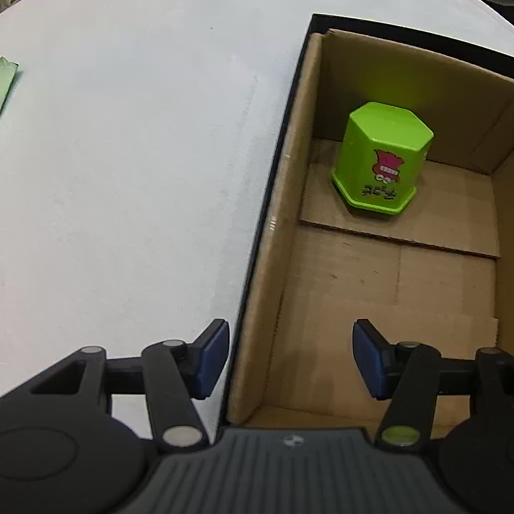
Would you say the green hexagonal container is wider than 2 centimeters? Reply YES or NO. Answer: YES
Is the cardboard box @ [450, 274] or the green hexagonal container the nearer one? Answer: The green hexagonal container
